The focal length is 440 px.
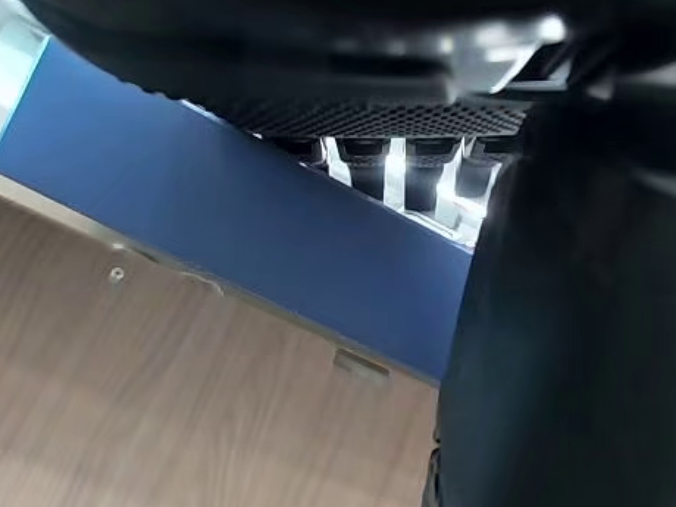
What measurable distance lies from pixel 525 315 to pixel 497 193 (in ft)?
0.063

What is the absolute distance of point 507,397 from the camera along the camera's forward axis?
60 mm

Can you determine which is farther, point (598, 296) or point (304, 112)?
point (304, 112)

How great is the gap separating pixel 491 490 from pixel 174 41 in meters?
0.071

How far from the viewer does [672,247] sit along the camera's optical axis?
44 mm

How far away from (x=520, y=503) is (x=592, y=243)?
0.124ft

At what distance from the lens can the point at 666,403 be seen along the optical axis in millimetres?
47

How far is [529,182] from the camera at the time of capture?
0.056m

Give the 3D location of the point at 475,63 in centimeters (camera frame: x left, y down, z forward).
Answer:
(-1.5, -2.0, 4.6)

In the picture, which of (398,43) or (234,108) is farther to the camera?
(234,108)

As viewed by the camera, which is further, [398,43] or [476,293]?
[476,293]

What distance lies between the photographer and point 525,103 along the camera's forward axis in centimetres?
5.8

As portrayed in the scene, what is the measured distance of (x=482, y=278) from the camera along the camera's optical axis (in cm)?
6.7

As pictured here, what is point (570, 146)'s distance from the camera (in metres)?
0.051

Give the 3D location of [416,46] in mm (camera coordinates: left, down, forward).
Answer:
(-8, -21, 45)

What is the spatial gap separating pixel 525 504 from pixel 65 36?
0.269ft

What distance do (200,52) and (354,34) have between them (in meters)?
0.018

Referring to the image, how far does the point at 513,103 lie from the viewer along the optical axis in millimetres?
59

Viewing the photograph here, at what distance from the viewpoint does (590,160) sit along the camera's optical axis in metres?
0.049

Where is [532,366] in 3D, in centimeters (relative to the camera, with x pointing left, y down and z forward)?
(-2.6, 1.5, 5.6)
